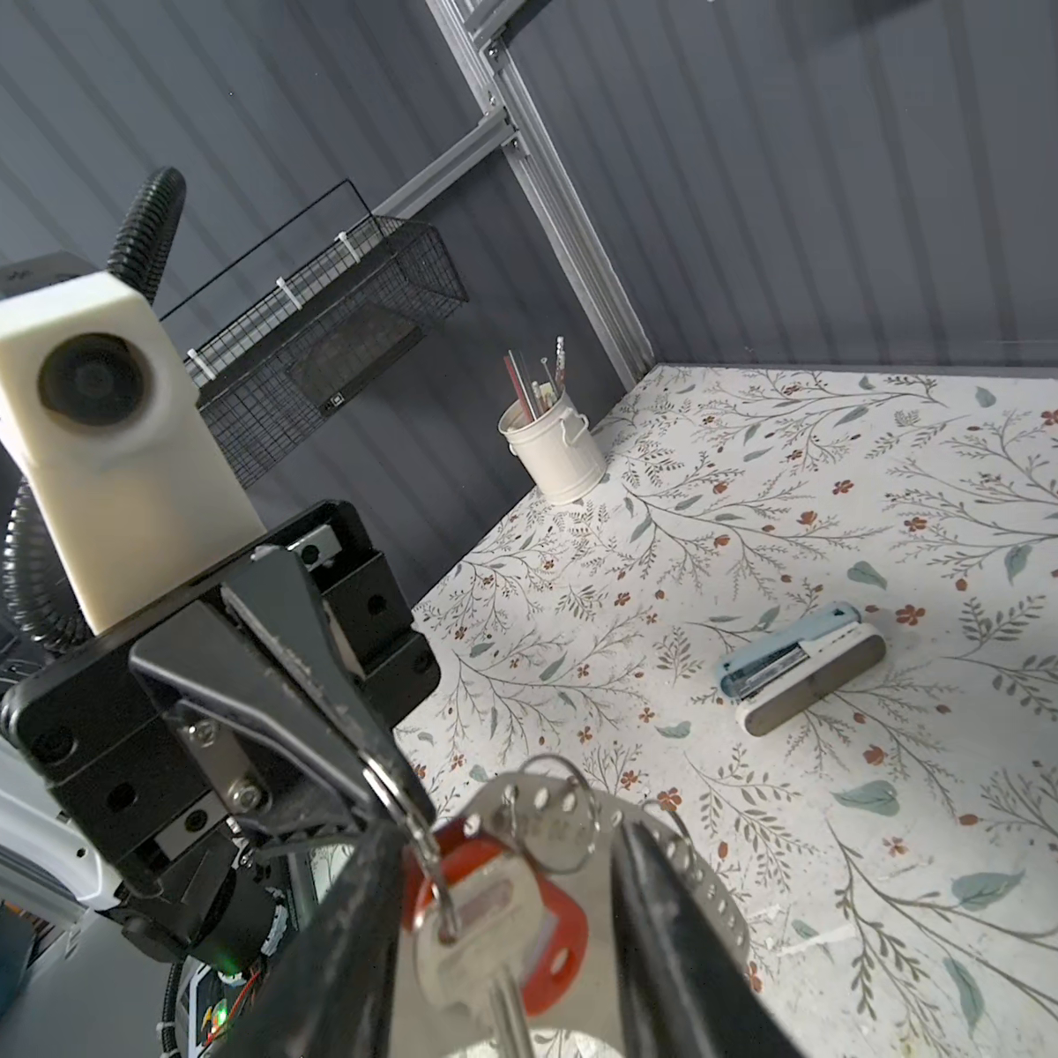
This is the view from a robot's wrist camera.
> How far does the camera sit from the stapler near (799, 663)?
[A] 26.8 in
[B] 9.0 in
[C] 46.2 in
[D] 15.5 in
D
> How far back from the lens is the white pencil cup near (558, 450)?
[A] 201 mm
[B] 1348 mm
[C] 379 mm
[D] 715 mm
D
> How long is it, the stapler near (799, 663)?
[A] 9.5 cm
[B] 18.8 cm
A
